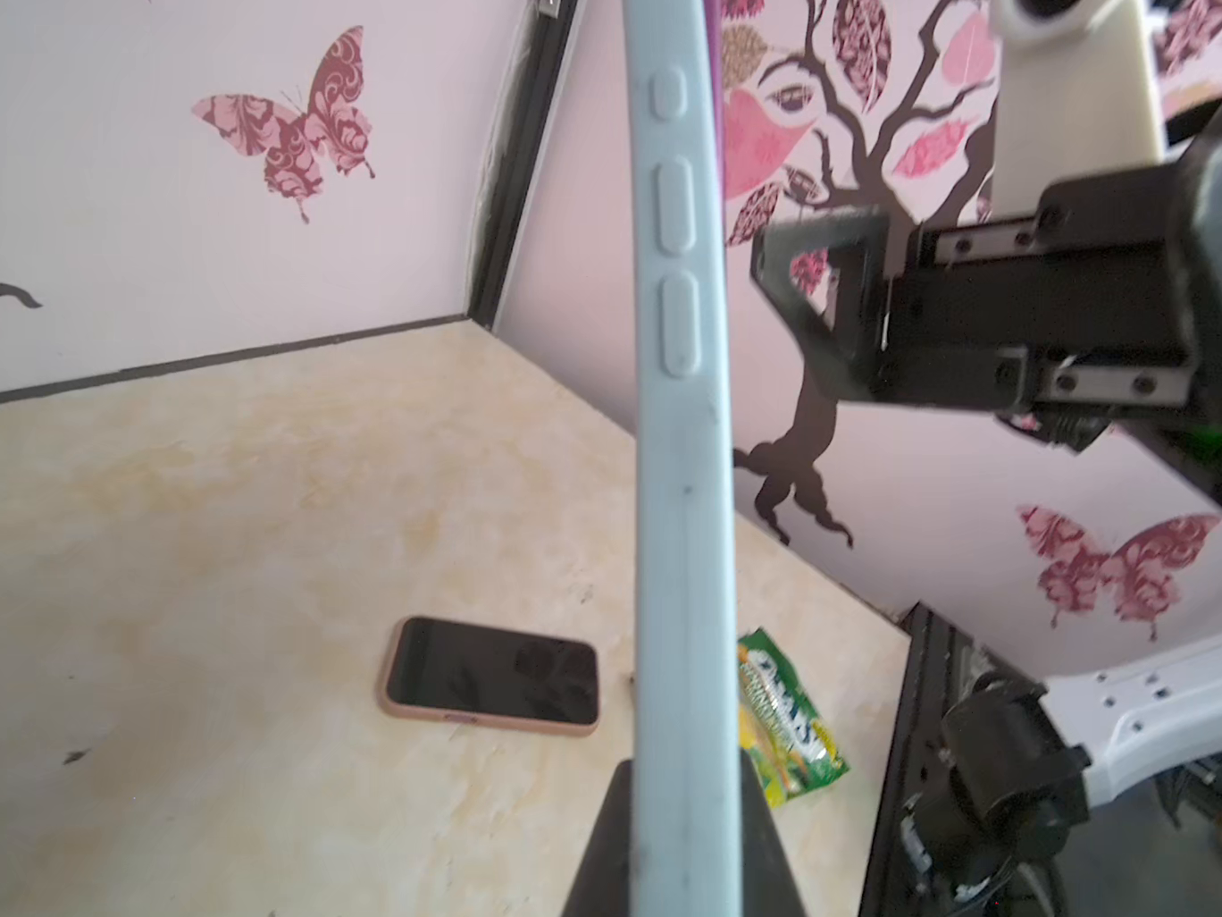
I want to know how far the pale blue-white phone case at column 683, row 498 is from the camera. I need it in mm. The camera is 63 mm from the pale blue-white phone case at column 683, row 498.
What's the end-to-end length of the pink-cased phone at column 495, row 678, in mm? Around 152 mm, longest side.
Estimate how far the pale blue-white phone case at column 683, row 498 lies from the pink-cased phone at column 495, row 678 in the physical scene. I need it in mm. That's roughly 415 mm.
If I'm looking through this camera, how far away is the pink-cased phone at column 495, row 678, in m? Its depth is about 0.428 m.
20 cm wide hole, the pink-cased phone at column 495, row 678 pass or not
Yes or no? yes
